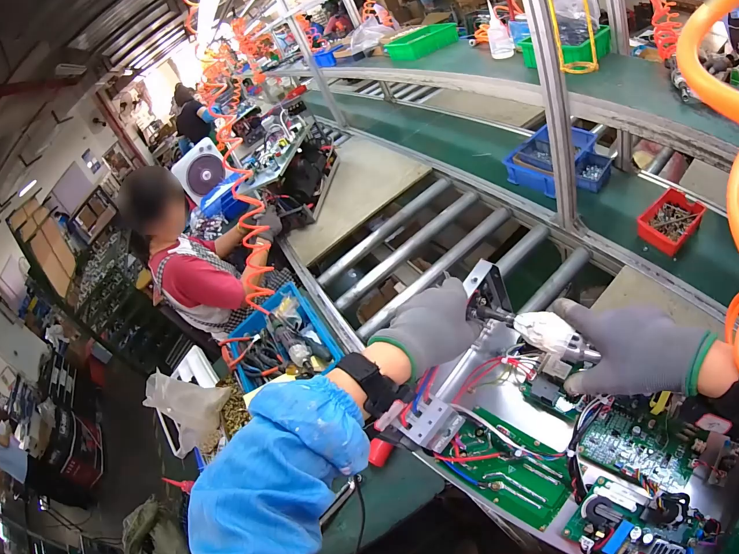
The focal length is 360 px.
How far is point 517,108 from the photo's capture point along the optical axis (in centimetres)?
138.8

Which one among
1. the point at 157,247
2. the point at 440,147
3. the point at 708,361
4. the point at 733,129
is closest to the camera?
the point at 708,361

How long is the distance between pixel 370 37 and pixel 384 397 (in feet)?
5.021

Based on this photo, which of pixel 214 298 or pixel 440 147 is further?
pixel 440 147

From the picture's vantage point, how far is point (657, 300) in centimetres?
63.4

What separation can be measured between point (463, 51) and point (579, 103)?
582mm

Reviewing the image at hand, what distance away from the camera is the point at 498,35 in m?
0.787

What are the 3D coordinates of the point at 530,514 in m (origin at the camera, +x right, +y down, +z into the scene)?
(0.174, 0.289, 0.323)

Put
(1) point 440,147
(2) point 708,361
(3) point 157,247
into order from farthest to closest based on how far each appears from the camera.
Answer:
(1) point 440,147 → (3) point 157,247 → (2) point 708,361

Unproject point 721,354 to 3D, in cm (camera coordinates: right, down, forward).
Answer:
(27.2, 6.9, 17.2)

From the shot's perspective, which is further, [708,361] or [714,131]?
[714,131]

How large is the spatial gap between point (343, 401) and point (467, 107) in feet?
5.581

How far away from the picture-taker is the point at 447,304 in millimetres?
359

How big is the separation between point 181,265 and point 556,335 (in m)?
1.118

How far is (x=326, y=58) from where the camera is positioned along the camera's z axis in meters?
1.597

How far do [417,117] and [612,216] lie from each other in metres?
1.255

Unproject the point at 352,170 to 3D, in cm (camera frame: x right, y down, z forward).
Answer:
(-9.2, -49.5, 161.5)

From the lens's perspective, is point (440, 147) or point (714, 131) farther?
point (440, 147)

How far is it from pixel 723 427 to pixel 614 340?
15.2 centimetres

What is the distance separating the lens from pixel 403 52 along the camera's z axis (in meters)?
1.137

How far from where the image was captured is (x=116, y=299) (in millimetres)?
2225

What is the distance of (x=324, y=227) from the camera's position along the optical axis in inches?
55.08

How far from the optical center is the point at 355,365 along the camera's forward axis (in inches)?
11.93
